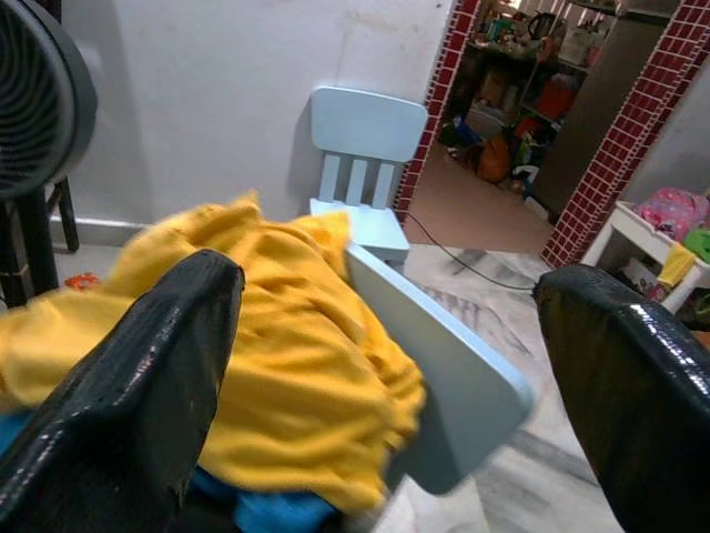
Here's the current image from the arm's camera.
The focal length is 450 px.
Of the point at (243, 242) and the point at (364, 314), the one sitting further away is the point at (364, 314).
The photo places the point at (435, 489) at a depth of 499 millimetres.
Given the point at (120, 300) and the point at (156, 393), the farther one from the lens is the point at (120, 300).
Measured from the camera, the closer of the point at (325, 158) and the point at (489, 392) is the point at (489, 392).
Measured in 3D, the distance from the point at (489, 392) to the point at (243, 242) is 280 millimetres.
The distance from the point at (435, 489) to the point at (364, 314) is 212 millimetres.
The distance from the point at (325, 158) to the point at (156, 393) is 1375 millimetres.
